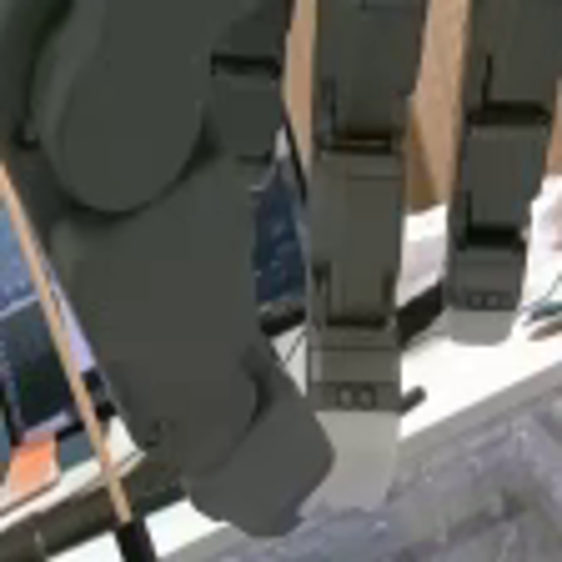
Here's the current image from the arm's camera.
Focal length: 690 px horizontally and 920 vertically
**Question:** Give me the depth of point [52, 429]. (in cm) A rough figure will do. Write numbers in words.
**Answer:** One hundred nine centimetres.

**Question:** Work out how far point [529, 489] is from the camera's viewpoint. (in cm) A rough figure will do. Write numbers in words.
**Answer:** Twenty-seven centimetres.

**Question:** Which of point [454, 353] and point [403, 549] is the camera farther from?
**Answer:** Point [454, 353].

